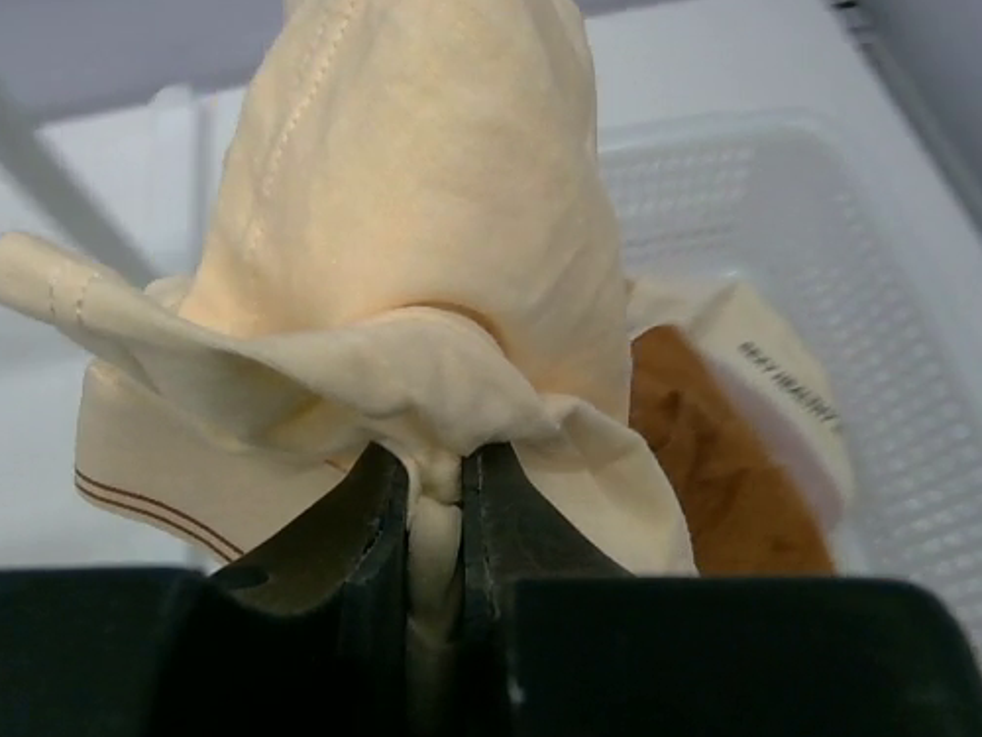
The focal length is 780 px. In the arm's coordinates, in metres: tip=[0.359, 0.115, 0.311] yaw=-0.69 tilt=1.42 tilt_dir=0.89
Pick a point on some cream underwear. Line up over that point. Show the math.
Cream underwear: at (411, 228)
Going straight down, the gripper lands at: (446, 431)
Gap right in the picture ≈ -0.004 m
Gap up in the picture ≈ 0.028 m
Picture right, in the arm's axes = (cos(yaw), sin(yaw)) = (cos(-0.69), sin(-0.69)) = (0.771, -0.637)
Picture up, in the arm's axes = (-sin(yaw), cos(yaw)) = (0.637, 0.771)
Move = gap right * picture right + gap up * picture up = -0.004 * (0.771, -0.637) + 0.028 * (0.637, 0.771) = (0.015, 0.024) m
Target = tip + move = (0.359, 0.115) + (0.015, 0.024) = (0.374, 0.139) m
Length of the move = sqrt(0.015^2 + 0.024^2) = 0.028 m
Lined up before moving (within 0.02 m)? 0.028 >= 0.02, so no
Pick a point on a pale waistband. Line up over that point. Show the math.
Pale waistband: at (794, 386)
Going straight down, the gripper lands at: (446, 431)
Gap right in the picture ≈ 0.167 m
Gap up in the picture ≈ 0.131 m
Picture right, in the arm's axes = (cos(yaw), sin(yaw)) = (cos(-0.69), sin(-0.69)) = (0.771, -0.637)
Picture up, in the arm's axes = (-sin(yaw), cos(yaw)) = (0.637, 0.771)
Move = gap right * picture right + gap up * picture up = 0.167 * (0.771, -0.637) + 0.131 * (0.637, 0.771) = (0.212, -0.005) m
Target = tip + move = (0.359, 0.115) + (0.212, -0.005) = (0.571, 0.110) m
Length of the move = sqrt(0.212^2 + (-0.005)^2) = 0.212 m
Lined up before moving (within 0.02 m)? 0.212 >= 0.02, so no
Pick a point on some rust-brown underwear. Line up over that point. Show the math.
Rust-brown underwear: at (715, 474)
Going straight down, the gripper lands at: (446, 431)
Gap right in the picture ≈ 0.102 m
Gap up in the picture ≈ 0.062 m (as if seen from straight overhead; perspective puts the point's pixel below the landing spot)
Picture right, in the arm's axes = (cos(yaw), sin(yaw)) = (cos(-0.69), sin(-0.69)) = (0.771, -0.637)
Picture up, in the arm's axes = (-sin(yaw), cos(yaw)) = (0.637, 0.771)
Move = gap right * picture right + gap up * picture up = 0.102 * (0.771, -0.637) + 0.062 * (0.637, 0.771) = (0.118, -0.017) m
Target = tip + move = (0.359, 0.115) + (0.118, -0.017) = (0.477, 0.098) m
Length of the move = sqrt(0.118^2 + (-0.017)^2) = 0.119 m
Lined up before moving (within 0.02 m)? 0.119 >= 0.02, so no
